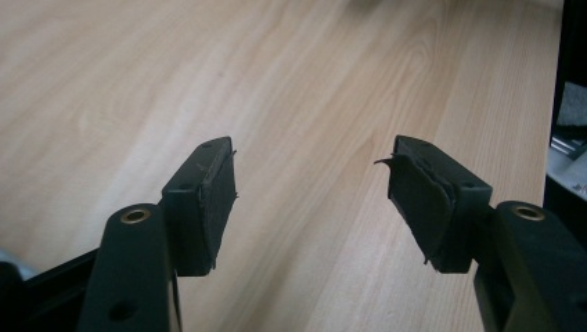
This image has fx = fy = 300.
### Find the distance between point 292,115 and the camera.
approx. 20.3 centimetres

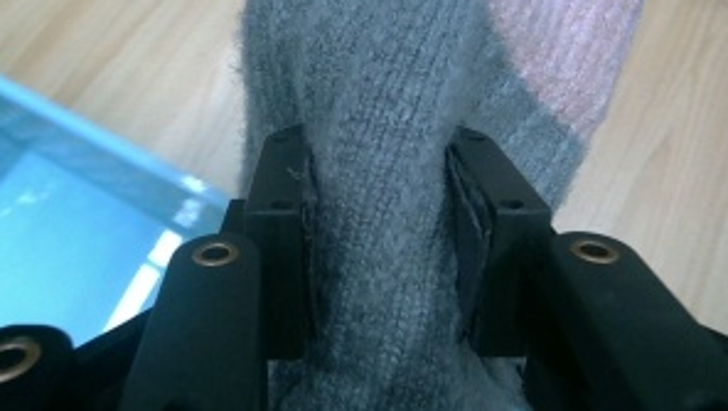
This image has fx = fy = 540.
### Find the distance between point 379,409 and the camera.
approx. 9.0 centimetres

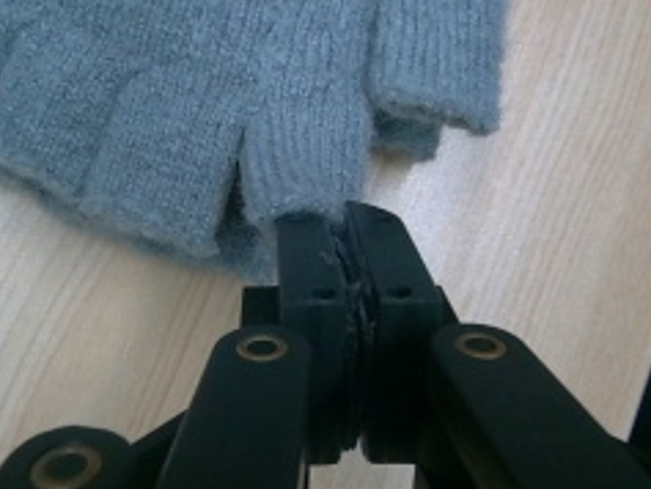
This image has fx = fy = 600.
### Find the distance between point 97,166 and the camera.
approx. 10.2 centimetres

